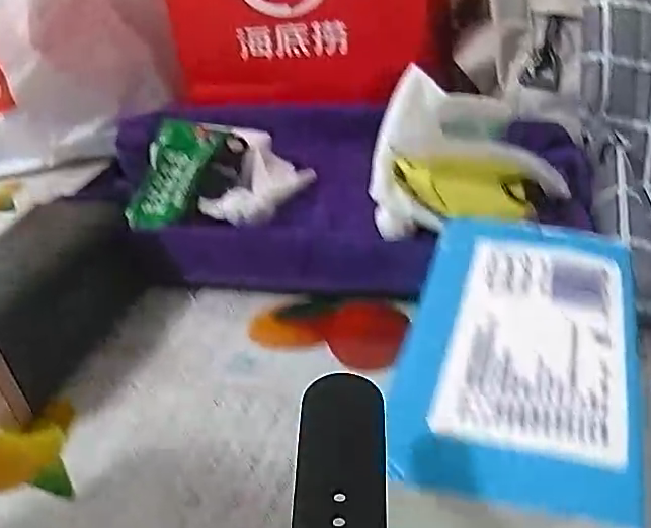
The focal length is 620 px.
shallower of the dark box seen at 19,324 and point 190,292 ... the dark box seen at 19,324
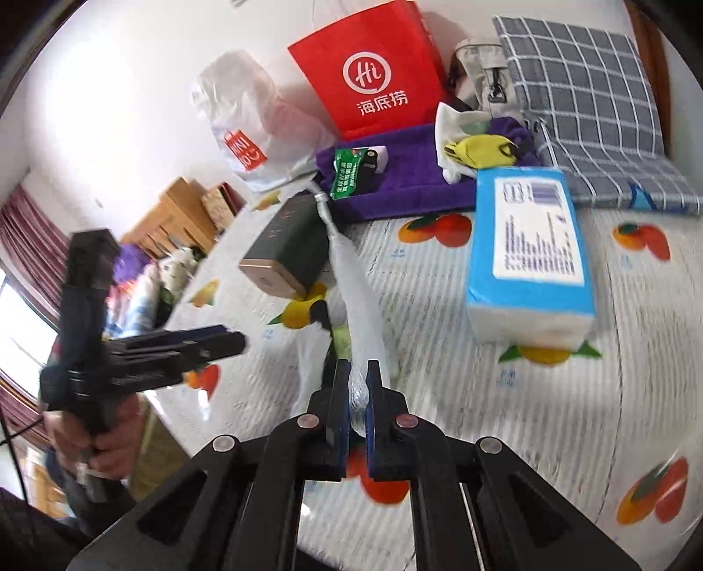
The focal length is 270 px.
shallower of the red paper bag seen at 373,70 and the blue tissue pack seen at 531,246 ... the blue tissue pack
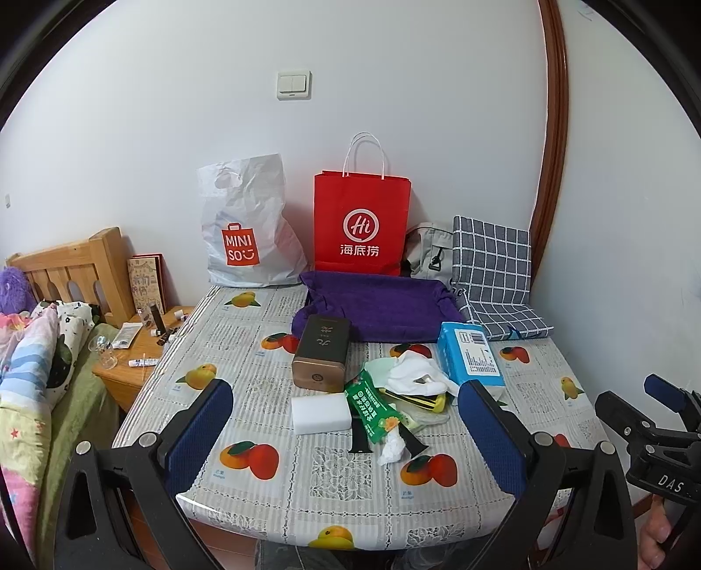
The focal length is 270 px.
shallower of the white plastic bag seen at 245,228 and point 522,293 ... the white plastic bag seen at 245,228
